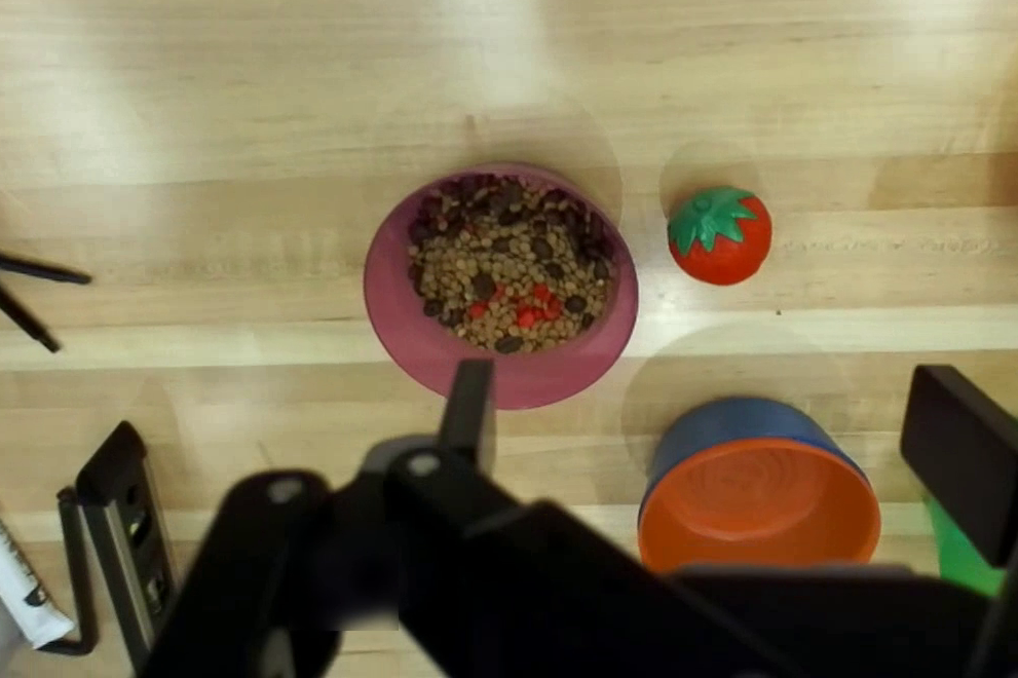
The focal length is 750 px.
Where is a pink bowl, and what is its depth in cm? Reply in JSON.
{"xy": [537, 377], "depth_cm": 36.5}
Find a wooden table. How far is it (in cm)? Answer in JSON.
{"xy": [216, 124], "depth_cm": 34.2}
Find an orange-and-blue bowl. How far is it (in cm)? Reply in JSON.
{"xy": [758, 497], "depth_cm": 42.5}
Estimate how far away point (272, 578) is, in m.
0.088
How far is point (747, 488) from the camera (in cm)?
42.2
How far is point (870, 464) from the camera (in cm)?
42.3
